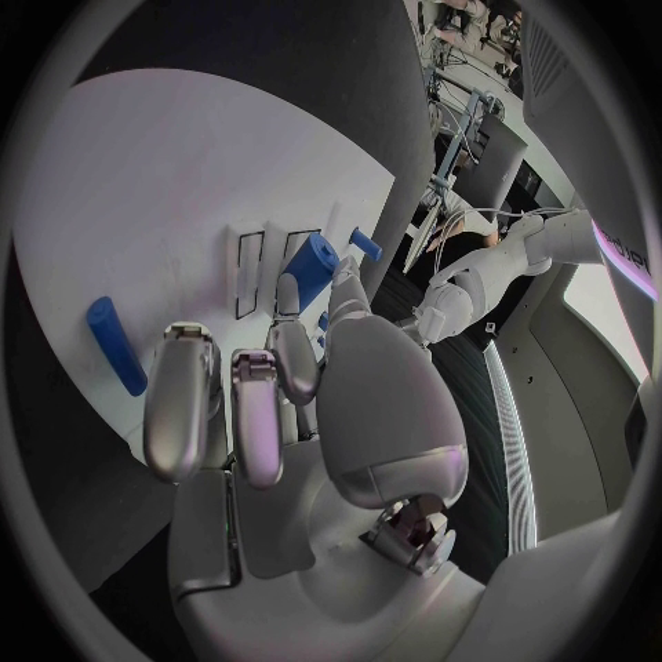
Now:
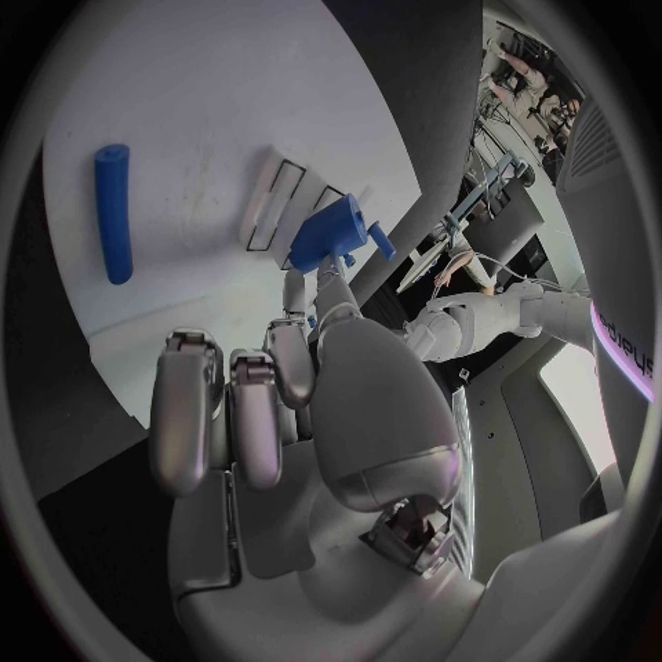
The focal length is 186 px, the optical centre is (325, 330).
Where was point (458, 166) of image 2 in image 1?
[424, 133]
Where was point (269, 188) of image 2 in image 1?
[237, 264]
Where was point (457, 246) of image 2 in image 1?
[450, 206]
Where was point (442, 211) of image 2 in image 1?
[423, 181]
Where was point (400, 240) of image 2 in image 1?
[388, 229]
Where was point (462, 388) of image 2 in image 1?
[492, 342]
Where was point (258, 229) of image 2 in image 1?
[241, 298]
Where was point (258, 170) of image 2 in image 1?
[223, 251]
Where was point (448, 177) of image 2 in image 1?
[418, 148]
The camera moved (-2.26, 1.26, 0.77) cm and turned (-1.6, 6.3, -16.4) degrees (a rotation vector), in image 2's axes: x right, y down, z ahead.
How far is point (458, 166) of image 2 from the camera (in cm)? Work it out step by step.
In image 1: (424, 133)
Lens distortion: too large to triangulate
Estimated depth ≈ 26.8 cm
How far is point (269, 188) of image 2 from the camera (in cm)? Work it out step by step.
In image 1: (237, 264)
Lens distortion: too large to triangulate
Estimated depth ≈ 9.2 cm
